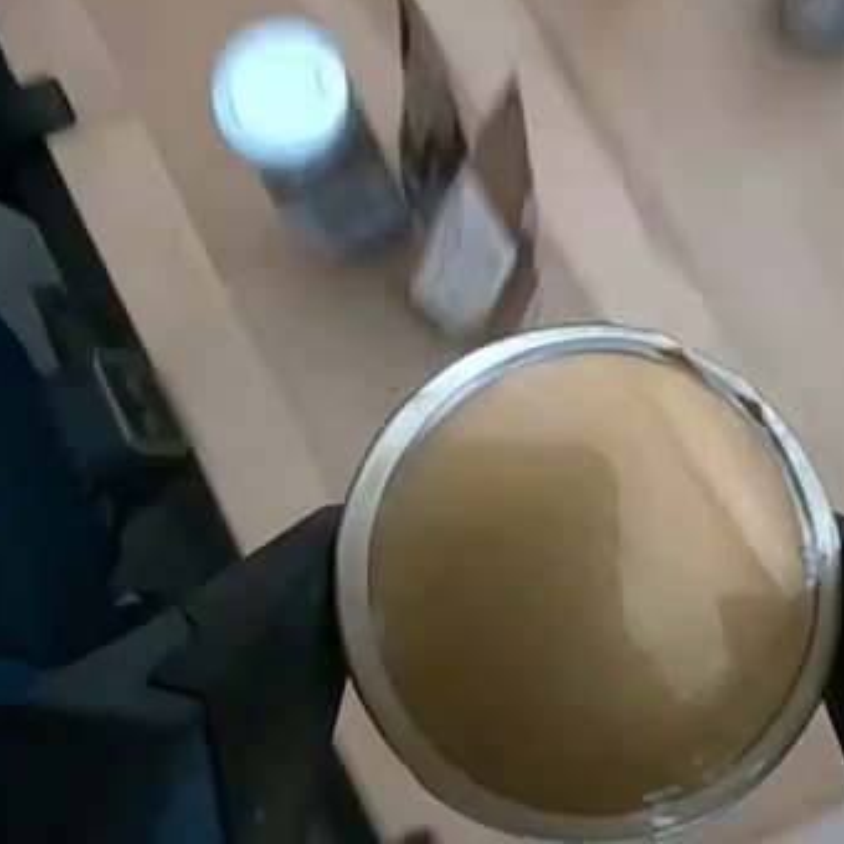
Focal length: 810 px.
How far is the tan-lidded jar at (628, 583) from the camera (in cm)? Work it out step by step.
True span ≈ 5.5 cm
Edges: (338, 583), (837, 583)
Apparent span = 837 − 338 = 499 px
Depth = focal length × true span ÷ apparent span = 810 × 5.5 ÷ 499 = 8.9 cm
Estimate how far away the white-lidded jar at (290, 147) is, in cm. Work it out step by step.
True span ≈ 4.0 cm
Edges: (251, 165), (362, 117)
Apparent span = √((362 − 251)² + (165 − 117)²) = 121 px
Depth = focal length × true span ÷ apparent span = 810 × 4.0 ÷ 121 = 26.8 cm
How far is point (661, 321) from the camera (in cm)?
35.4
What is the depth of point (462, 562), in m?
0.088
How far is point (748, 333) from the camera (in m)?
0.351
